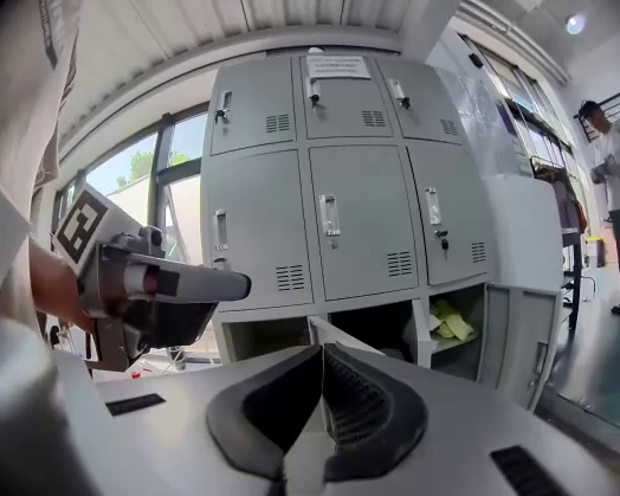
Measure the straight-line distance from the point at x=233, y=161 to the locker bank near x=336, y=191. I need it in millimetres.
=> 305 millimetres
Measure the straight-line distance from the point at x=460, y=243 to the point at x=267, y=319. I need it in millimetres.
=> 592 millimetres
Measure the straight-line distance from the point at x=357, y=263 to the point at x=317, y=158. I need it in millimetres.
=> 306 millimetres
Measure the straight-line distance from the point at x=447, y=366 to the point at x=244, y=140. I need it in millimetres.
=> 1179 millimetres
What's the camera depth reading for the point at x=233, y=161? I need it in millimetres.
=> 472 millimetres
Tell me the distance from the camera to the point at x=317, y=158. I need it in millimetres.
=> 466 millimetres
Compute the depth of the locker bank near x=336, y=191 in camera coordinates. I need it in millimetres.
=> 458 millimetres
